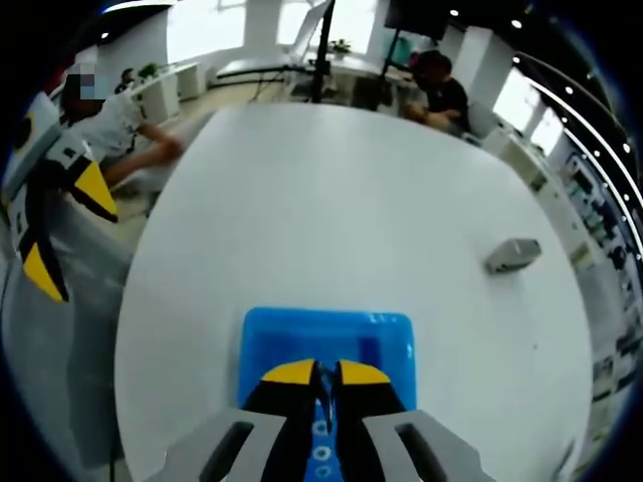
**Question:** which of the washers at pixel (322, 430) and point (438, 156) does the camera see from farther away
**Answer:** point (438, 156)

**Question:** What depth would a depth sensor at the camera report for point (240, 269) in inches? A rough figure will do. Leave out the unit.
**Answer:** 8

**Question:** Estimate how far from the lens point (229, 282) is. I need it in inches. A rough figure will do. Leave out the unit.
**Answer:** 8

